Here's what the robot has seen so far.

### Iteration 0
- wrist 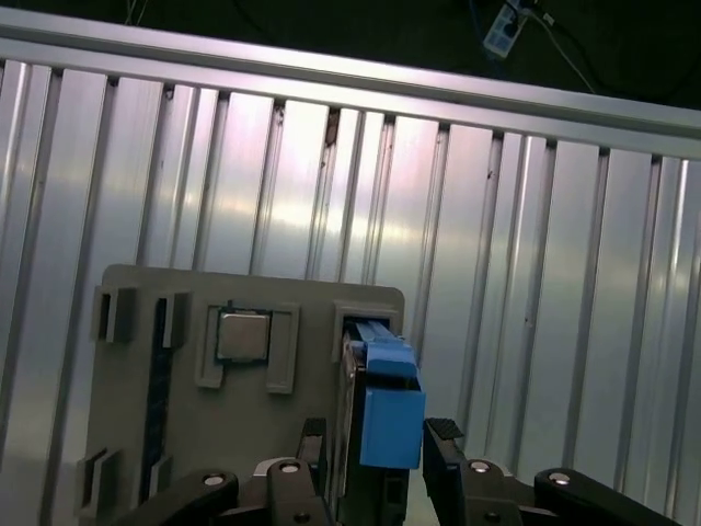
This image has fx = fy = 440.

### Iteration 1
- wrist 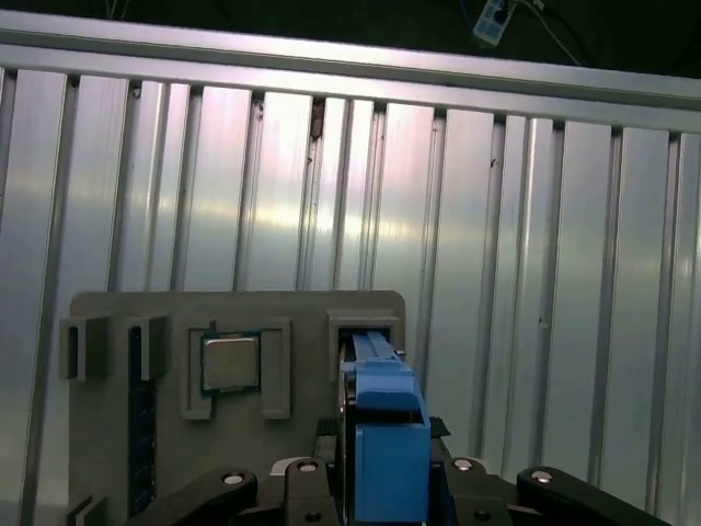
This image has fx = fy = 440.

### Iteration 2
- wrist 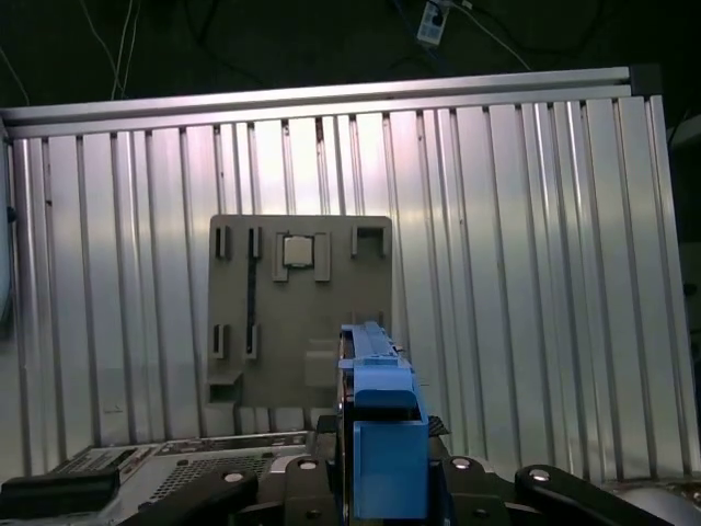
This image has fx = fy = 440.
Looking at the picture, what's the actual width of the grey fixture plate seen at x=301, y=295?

0.205 metres

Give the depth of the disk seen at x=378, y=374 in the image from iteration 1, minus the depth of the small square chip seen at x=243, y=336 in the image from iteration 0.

-0.155 metres

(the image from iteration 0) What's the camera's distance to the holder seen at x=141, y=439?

0.266 metres

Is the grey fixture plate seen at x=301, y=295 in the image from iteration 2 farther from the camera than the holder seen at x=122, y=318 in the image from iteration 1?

yes

